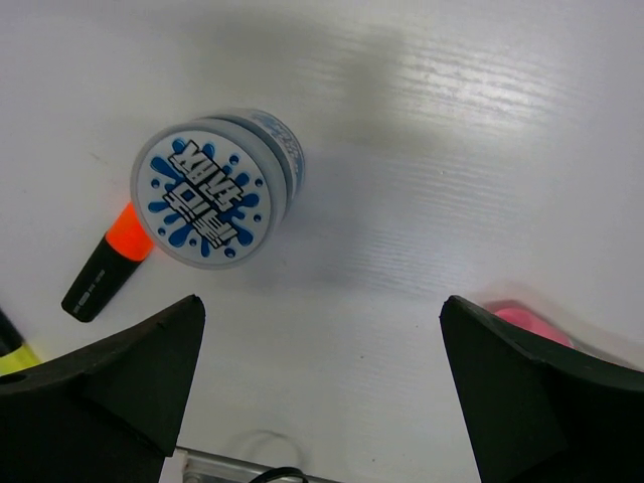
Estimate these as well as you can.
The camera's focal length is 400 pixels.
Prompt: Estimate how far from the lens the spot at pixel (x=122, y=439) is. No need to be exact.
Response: About 0.09 m.

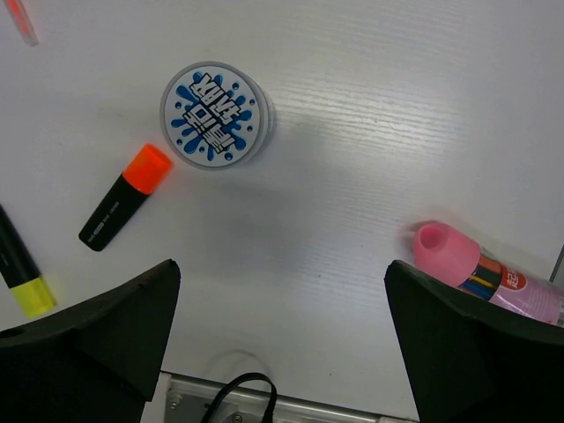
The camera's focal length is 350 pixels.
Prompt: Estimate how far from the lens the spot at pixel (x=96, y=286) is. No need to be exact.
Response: About 0.31 m.

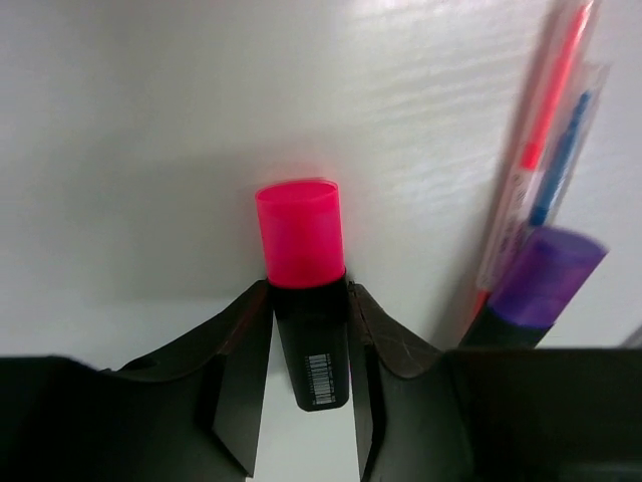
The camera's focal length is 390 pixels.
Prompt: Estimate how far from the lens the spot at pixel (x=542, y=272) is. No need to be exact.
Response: About 0.13 m.

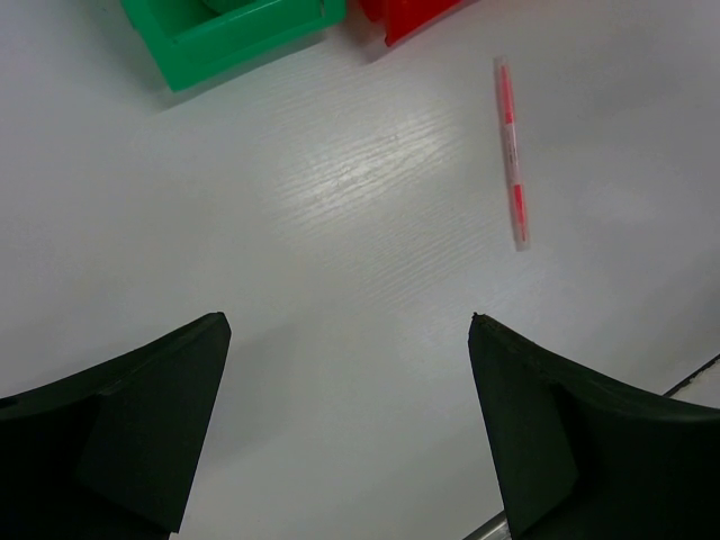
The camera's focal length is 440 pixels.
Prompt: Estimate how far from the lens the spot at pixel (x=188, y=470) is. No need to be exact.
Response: About 0.12 m.

